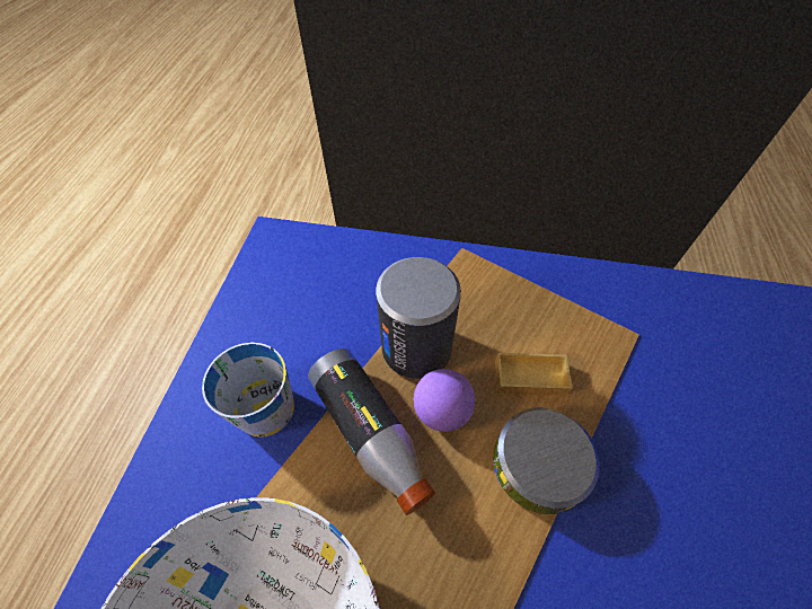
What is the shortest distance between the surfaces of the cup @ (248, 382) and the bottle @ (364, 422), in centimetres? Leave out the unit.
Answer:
1.7
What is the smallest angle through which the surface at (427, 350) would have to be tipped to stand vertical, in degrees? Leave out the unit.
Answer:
0
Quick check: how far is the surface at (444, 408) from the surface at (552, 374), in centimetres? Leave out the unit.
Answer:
13.7
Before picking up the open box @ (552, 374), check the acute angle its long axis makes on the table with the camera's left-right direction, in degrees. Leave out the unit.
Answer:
2
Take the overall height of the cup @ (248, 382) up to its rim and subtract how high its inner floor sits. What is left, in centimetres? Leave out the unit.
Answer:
6.8
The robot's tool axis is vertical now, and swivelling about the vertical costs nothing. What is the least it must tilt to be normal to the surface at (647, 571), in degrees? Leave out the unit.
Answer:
0
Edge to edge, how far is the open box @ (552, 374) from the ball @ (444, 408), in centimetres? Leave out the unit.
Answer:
3.2
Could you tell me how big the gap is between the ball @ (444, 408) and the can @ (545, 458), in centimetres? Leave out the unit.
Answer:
2.9
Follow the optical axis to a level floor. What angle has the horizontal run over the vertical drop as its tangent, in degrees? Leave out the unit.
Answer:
35
